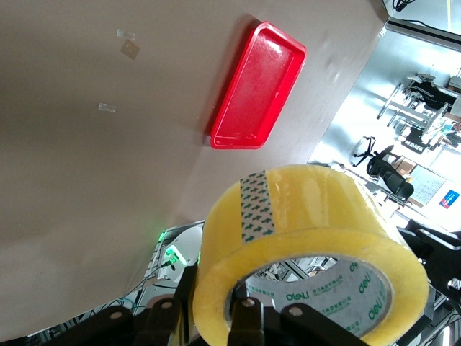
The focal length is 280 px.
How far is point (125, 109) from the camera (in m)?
0.550
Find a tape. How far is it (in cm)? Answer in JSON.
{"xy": [310, 213], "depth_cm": 11.4}
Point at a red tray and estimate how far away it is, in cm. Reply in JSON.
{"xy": [272, 59], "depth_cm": 78.9}
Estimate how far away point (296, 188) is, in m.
0.129
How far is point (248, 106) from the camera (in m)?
0.833
